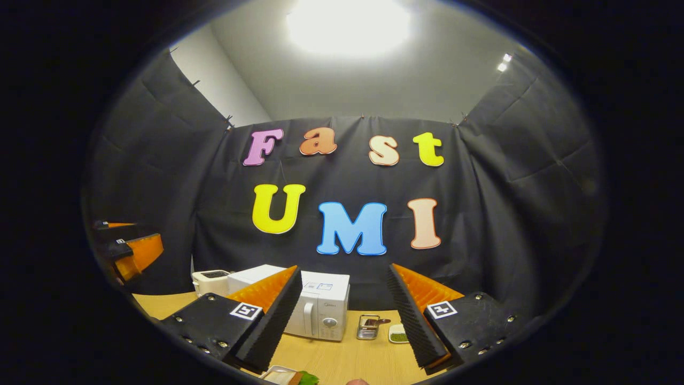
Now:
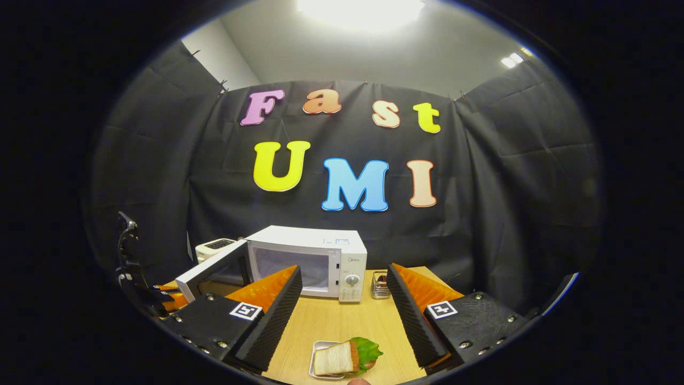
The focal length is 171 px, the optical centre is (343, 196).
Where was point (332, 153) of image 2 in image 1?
[327, 196]
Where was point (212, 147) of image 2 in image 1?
[218, 185]
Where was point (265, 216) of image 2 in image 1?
[264, 256]
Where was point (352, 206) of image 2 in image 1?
[348, 250]
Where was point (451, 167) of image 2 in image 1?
[457, 201]
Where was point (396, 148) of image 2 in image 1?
[395, 188]
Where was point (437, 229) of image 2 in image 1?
[442, 269]
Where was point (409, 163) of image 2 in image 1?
[410, 203]
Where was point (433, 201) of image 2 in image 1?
[437, 241]
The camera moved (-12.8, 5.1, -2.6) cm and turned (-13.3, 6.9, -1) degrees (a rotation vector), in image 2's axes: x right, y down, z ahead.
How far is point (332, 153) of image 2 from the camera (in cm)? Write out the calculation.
Match in image 1: (327, 196)
Lens distortion: too large to triangulate
Depth by eye ≈ 88.4 cm
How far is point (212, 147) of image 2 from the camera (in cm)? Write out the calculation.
Match in image 1: (218, 185)
Lens distortion: too large to triangulate
Depth by eye ≈ 81.9 cm
